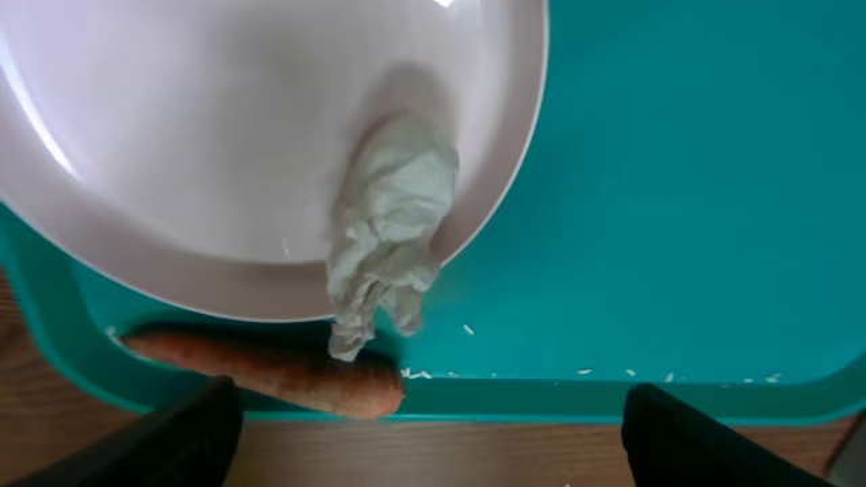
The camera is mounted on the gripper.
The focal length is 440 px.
Which side of the round white plate at (x=191, y=107) are the jaws on in the picture, left or right?
[A] right
[B] left
Answer:
[A]
Horizontal direction for moving the smooth orange carrot to the teal tray at (x=663, y=261)? (left/right)
[A] right
[B] left
Answer:
[A]
Which vertical image direction should the gripper follow to line up with the round white plate at (x=191, y=107)?
[A] up
[B] down
Answer:
[A]
Does a 6 inches forward stroke of the gripper carry the fingertips past the round white plate at (x=191, y=107)?
[A] Yes
[B] No
Answer:
[A]
i'm wondering: would 2 inches forward leave the fingertips short of the smooth orange carrot?
[A] No
[B] Yes
Answer:
[B]
